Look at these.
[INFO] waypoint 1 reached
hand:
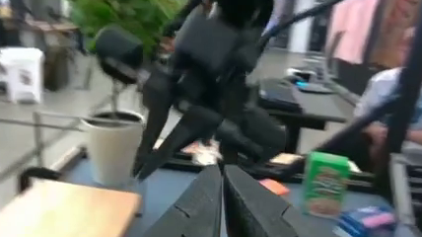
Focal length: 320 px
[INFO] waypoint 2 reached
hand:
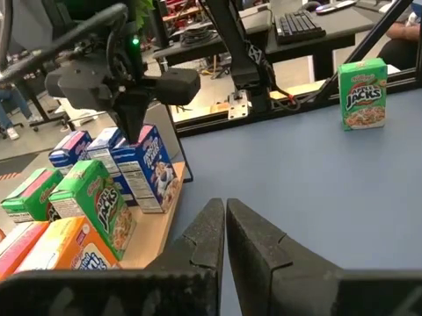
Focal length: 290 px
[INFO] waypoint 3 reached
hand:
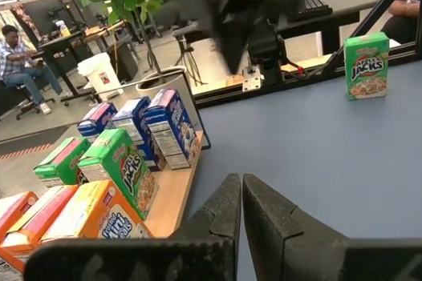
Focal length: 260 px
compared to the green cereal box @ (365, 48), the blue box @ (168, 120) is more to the left in this shot.
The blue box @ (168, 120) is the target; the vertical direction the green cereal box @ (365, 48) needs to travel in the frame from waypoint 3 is down.
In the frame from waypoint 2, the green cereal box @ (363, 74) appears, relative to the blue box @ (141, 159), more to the right.
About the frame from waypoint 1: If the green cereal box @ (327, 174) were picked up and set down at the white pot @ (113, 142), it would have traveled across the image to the left.
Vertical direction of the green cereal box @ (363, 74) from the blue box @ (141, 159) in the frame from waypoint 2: up
